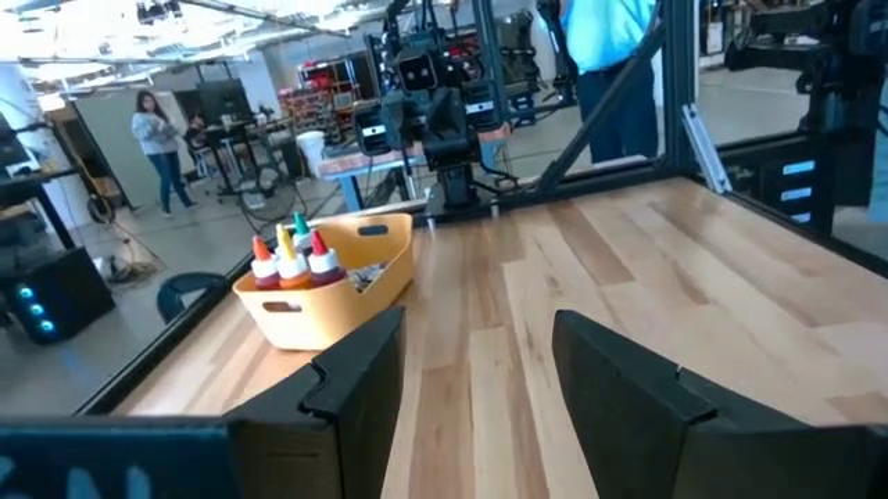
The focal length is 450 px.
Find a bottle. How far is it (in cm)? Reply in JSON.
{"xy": [328, 272], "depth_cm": 44.8}
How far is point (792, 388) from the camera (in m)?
0.298
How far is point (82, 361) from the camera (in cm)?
260.8
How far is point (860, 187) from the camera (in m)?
0.762
